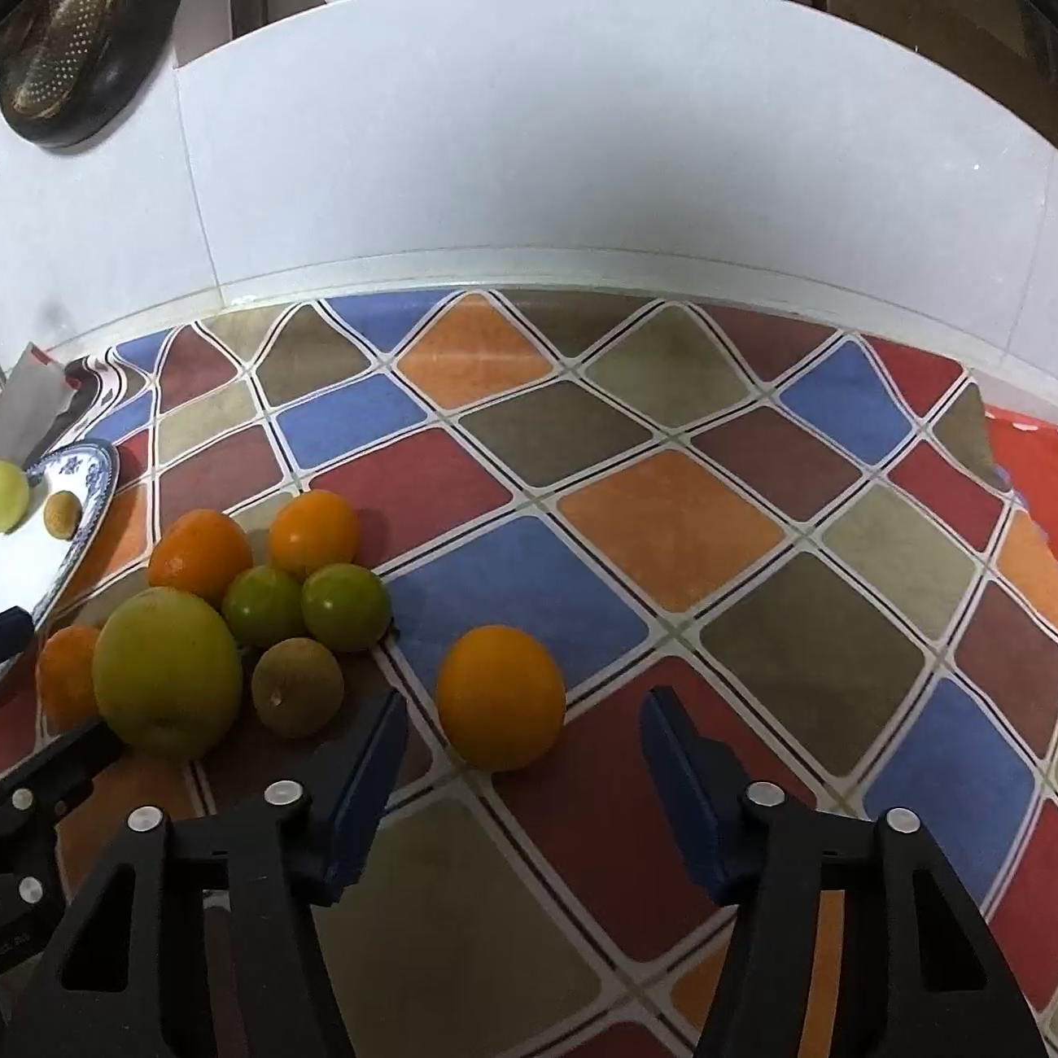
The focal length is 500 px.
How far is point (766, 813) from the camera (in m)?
0.066
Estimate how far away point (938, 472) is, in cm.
20.7
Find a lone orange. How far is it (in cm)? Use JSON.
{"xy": [502, 697], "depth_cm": 11.5}
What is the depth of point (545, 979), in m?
0.089
